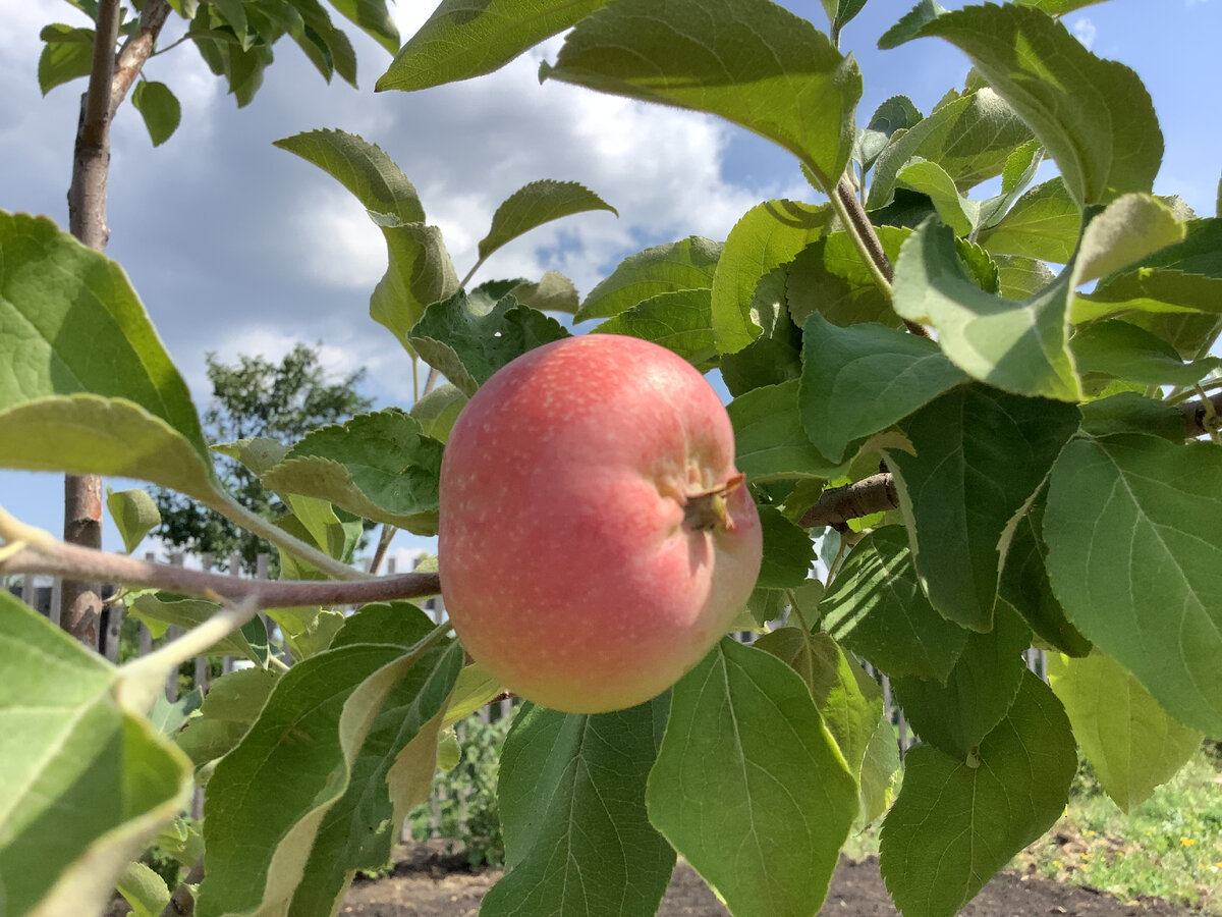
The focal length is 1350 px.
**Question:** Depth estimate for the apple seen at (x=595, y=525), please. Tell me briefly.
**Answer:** That's 236 mm.

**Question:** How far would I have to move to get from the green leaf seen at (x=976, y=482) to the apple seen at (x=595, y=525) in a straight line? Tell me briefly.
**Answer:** roughly 87 mm

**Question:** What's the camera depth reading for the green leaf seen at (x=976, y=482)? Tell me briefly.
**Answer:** Roughly 276 mm from the viewpoint.

